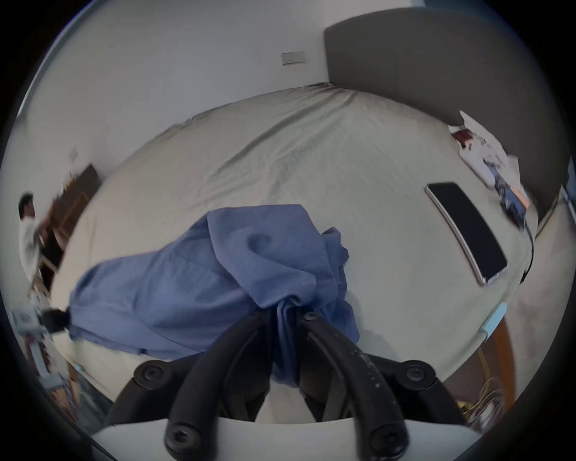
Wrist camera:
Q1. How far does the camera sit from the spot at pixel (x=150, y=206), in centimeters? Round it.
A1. 28

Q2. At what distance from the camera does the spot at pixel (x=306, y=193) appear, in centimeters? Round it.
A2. 21

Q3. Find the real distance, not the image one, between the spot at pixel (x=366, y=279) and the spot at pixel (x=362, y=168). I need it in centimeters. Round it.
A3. 17

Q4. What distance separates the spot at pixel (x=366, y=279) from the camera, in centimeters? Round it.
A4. 14

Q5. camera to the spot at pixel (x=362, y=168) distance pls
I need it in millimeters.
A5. 230

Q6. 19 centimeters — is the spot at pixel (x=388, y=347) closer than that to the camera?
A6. Yes.

